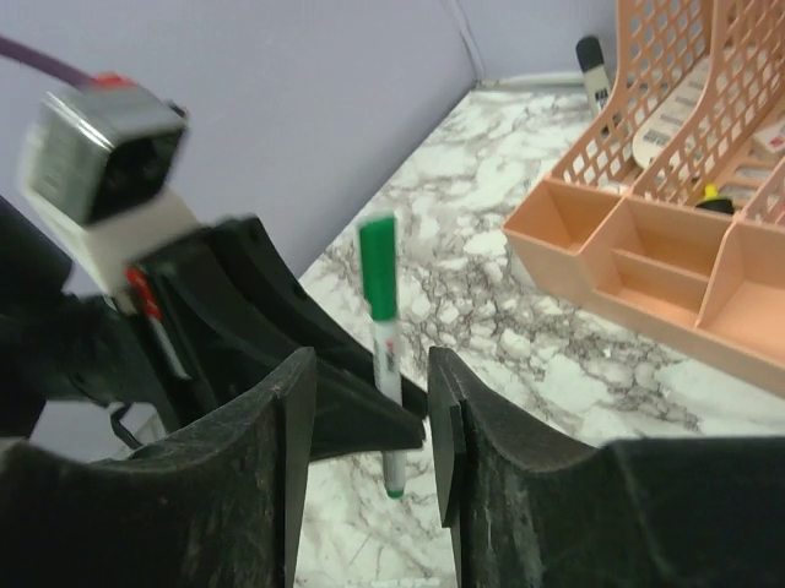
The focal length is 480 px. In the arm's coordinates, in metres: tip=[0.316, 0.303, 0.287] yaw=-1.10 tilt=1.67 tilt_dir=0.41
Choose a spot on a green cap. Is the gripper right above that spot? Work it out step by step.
Green cap: pixel (377, 233)
Going straight down, the gripper lands at: (596, 577)
Gap right in the image: about 0.009 m (measured in the arm's xy plane; from this camera angle, the point appears left of the landing spot)
Gap up in the image: about 0.044 m
Image right, in the arm's axes = (cos(yaw), sin(yaw)) = (cos(-1.10), sin(-1.10)) = (0.454, -0.891)
Image up, in the arm's axes = (-sin(yaw), cos(yaw)) = (0.891, 0.454)
Move = gap right * image right + gap up * image up = 0.009 * (0.454, -0.891) + 0.044 * (0.891, 0.454) = (0.043, 0.012) m
New position = tip + move = (0.316, 0.303) + (0.043, 0.012) = (0.359, 0.315) m
Length of the move = sqrt(0.043^2 + 0.012^2) = 0.045 m
Lined up (within 0.02 m)? 0.045 >= 0.02, so no
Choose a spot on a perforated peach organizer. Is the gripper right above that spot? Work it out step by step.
Perforated peach organizer: pixel (691, 276)
Going straight down, the gripper lands at: (596, 577)
Gap right in the image: about 0.132 m
Gap up in the image: about 0.148 m
Image right, in the arm's axes = (cos(yaw), sin(yaw)) = (cos(-1.10), sin(-1.10)) = (0.454, -0.891)
Image up, in the arm's axes = (-sin(yaw), cos(yaw)) = (0.891, 0.454)
Move = gap right * image right + gap up * image up = 0.132 * (0.454, -0.891) + 0.148 * (0.891, 0.454) = (0.192, -0.050) m
New position = tip + move = (0.316, 0.303) + (0.192, -0.050) = (0.508, 0.253) m
Length of the move = sqrt(0.192^2 + (-0.050)^2) = 0.198 m
Lined up (within 0.02 m)? 0.198 >= 0.02, so no
